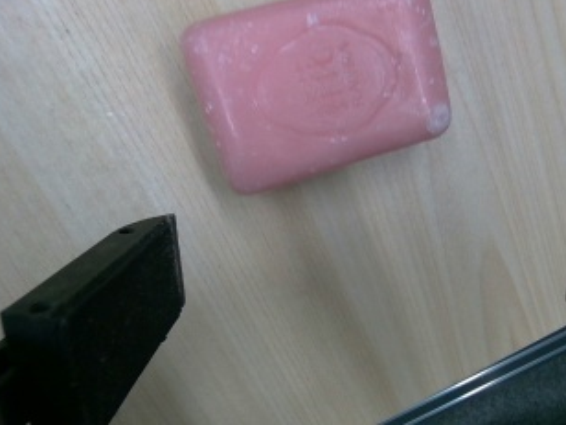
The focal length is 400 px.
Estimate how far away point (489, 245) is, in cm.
17.3
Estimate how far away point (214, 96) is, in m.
0.114
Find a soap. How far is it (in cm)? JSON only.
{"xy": [316, 83], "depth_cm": 11.7}
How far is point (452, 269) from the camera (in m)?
0.172
